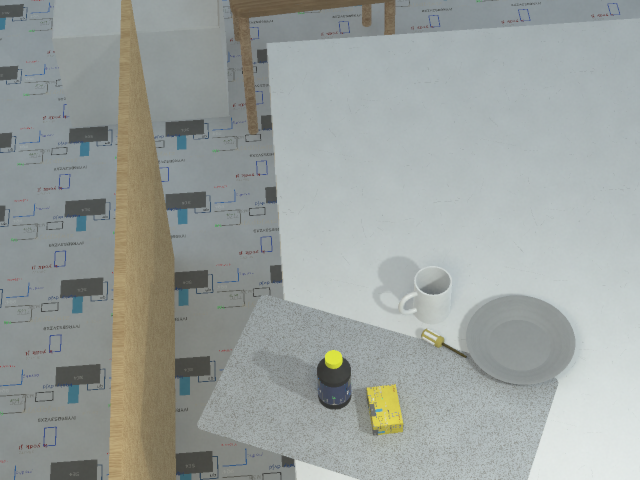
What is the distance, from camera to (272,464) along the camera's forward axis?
331.9cm

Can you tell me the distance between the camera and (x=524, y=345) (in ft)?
8.57

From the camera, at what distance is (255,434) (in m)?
2.51

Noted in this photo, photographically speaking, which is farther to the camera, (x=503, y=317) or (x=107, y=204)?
(x=107, y=204)

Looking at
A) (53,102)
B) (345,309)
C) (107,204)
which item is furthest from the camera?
(53,102)

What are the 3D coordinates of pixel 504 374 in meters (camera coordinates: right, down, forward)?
(0.330, 0.240, 2.562)

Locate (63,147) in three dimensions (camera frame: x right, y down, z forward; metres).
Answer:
(-0.710, -0.256, 3.967)

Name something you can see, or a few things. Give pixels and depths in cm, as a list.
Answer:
- bottle [334,381]: 247.5 cm
- screwdriver [437,340]: 260.4 cm

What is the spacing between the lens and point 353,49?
312.0cm

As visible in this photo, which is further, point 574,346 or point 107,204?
point 107,204

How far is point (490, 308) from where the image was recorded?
2.65 metres

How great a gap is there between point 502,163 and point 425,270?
38.5 cm

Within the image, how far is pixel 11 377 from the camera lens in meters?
3.49

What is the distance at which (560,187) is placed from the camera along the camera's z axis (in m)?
2.86

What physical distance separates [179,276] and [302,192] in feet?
2.92

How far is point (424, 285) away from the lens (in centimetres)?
266.5

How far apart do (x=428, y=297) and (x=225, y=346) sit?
1.05m

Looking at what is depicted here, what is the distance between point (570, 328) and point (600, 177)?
40.0 centimetres
